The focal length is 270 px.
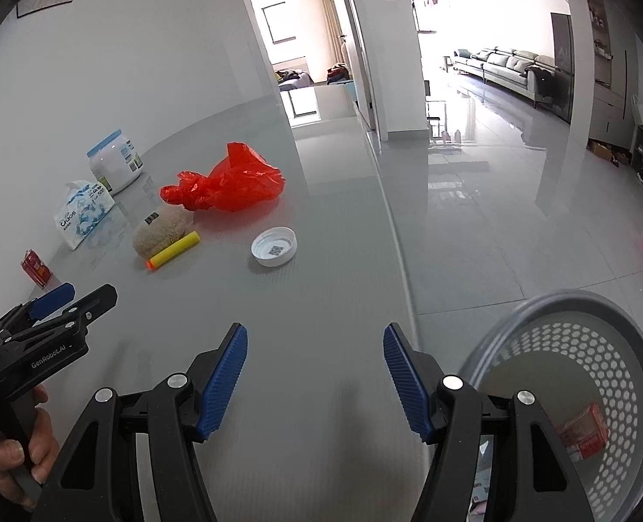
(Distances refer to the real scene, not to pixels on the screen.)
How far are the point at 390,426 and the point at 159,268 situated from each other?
281 millimetres

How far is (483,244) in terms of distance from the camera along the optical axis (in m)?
1.131

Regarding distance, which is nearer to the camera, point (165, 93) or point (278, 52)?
point (165, 93)

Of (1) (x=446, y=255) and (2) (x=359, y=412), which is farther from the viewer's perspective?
(1) (x=446, y=255)

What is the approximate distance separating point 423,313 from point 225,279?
0.902 m

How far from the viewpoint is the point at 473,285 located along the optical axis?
3.273 feet

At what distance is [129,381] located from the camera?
0.171 m

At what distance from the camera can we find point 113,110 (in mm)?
716

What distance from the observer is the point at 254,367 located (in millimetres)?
166

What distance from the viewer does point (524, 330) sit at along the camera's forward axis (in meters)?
0.170

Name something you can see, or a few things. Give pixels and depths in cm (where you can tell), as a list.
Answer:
- grey perforated trash basket [595,319]
- white bottle cap [275,246]: 23.5 cm
- white jar [115,159]: 51.2 cm
- beige plush pouch [160,230]: 26.1 cm
- crumpled red plastic bag [227,185]: 25.7 cm
- tissue pack [82,211]

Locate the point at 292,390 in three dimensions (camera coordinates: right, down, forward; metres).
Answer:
(-0.018, 0.080, 0.151)

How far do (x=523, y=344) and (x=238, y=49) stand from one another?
2320 millimetres

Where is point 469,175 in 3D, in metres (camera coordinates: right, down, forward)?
(1.010, -0.585, 1.545)

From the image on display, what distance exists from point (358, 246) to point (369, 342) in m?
0.089

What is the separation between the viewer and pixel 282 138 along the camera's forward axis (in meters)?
0.463

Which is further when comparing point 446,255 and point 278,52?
point 278,52

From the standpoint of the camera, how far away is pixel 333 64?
4463 millimetres
